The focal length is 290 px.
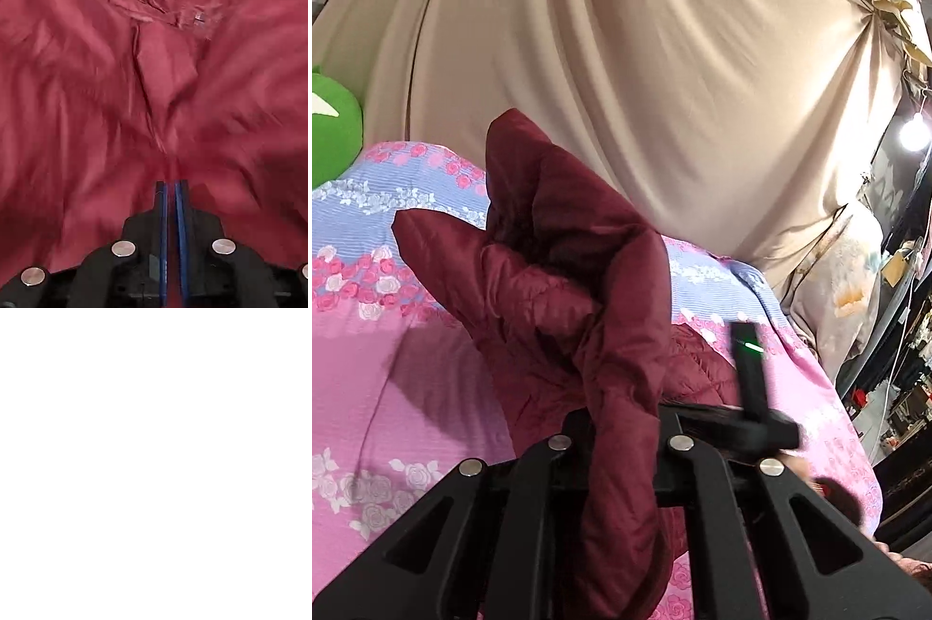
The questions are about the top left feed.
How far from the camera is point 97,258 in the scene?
0.075 metres

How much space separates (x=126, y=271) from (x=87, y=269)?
0.011 m

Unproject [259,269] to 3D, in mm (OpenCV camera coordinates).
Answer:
(27, 31, 68)

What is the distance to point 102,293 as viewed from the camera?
63 mm

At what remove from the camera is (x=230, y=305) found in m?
0.069

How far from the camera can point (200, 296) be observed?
69mm

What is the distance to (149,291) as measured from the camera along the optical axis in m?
0.070

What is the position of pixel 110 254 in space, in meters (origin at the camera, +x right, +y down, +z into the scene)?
(-0.012, 0.028, 0.077)

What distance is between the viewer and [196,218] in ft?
0.314

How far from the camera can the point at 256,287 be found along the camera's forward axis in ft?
0.203

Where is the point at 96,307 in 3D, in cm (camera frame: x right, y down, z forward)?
(-1.3, 3.6, 5.8)

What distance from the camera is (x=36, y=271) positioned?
6.9cm

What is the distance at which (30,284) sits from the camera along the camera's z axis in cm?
6.5
